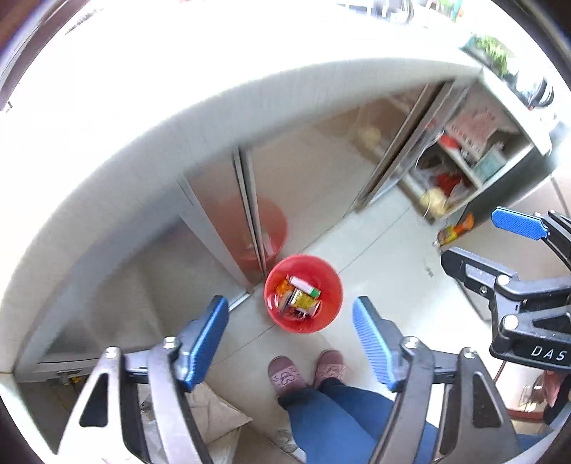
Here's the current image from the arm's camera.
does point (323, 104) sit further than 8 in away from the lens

Nope.

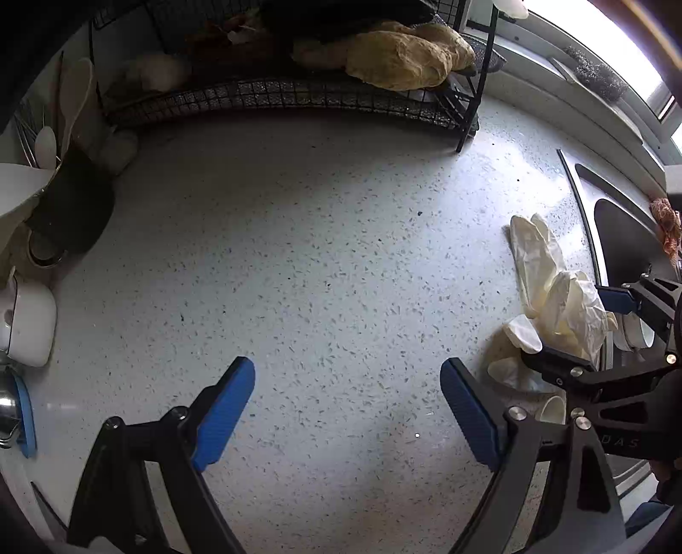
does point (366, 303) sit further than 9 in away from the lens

Nope.

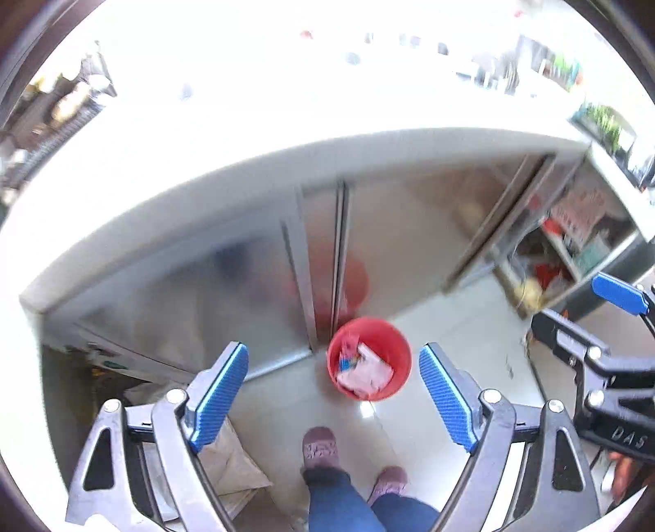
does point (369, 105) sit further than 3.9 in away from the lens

Yep.

